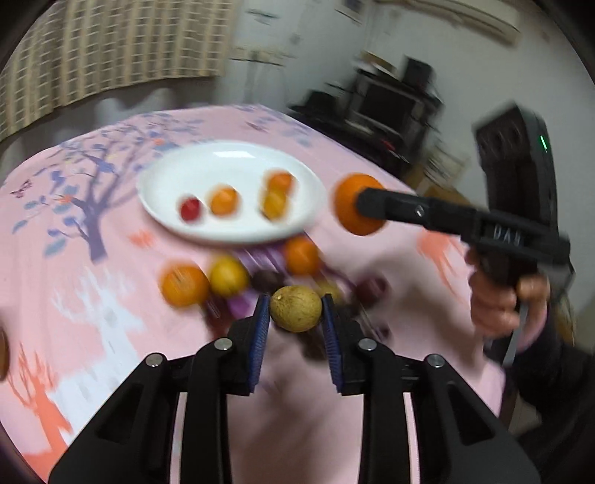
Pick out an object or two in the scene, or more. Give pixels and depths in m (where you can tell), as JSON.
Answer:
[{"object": "round tan-green fruit", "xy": [296, 308], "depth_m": 0.111}, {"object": "pink tree-print tablecloth", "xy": [93, 305]}, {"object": "white plate", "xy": [208, 168], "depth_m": 0.341}, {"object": "yellow fruit", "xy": [229, 276], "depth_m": 0.183}]

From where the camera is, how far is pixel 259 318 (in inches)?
3.83

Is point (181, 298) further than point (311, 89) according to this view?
No

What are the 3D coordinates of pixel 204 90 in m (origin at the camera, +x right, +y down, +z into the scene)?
(-0.447, -0.771, 0.889)

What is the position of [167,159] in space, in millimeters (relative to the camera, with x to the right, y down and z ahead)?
(-198, -134, 301)

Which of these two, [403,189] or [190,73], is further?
[190,73]

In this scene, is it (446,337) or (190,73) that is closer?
(446,337)

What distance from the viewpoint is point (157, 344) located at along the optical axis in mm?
151

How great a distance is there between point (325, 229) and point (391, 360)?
0.808 feet

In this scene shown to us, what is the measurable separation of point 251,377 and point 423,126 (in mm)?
1490

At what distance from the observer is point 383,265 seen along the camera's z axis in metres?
0.276

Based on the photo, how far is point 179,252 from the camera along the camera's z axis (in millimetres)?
219

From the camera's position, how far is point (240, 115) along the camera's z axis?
591mm

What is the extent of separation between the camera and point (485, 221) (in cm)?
8.6

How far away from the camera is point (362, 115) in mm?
1387

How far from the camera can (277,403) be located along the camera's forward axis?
0.143 m

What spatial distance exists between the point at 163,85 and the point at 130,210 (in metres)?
0.919

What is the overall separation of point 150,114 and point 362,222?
2.150ft
